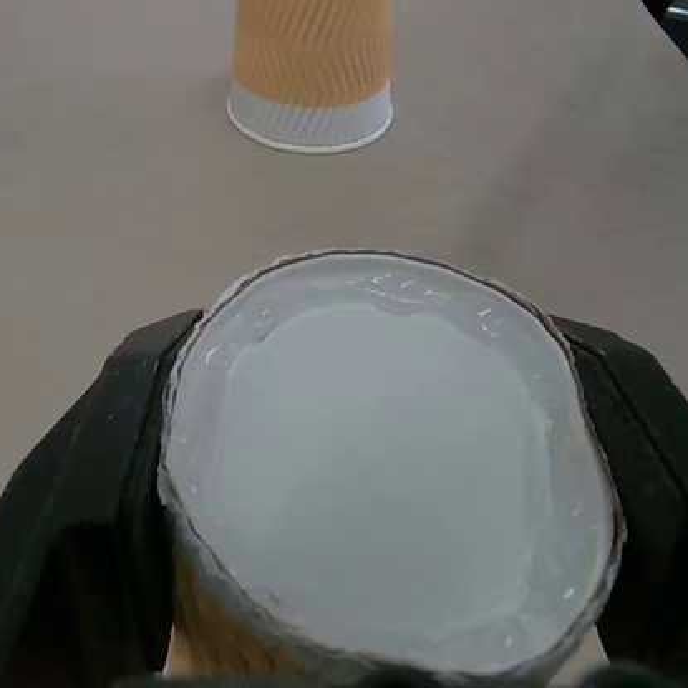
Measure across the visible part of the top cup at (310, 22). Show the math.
Physical span ≈ 5.6 cm
Edge pixels: (237, 22), (390, 22)
Apparent span = 390 − 237 = 153 px
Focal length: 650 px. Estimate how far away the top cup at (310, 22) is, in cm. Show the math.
Depth = focal length × physical span / apparent span = 650 × 5.6 / 153 = 23.8 cm
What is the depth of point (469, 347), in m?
0.075
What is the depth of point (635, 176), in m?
0.249
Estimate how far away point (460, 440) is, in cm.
6.8
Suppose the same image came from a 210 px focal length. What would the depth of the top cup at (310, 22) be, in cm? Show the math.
Depth = focal length × physical span / apparent span = 210 × 5.6 / 153 = 7.7 cm
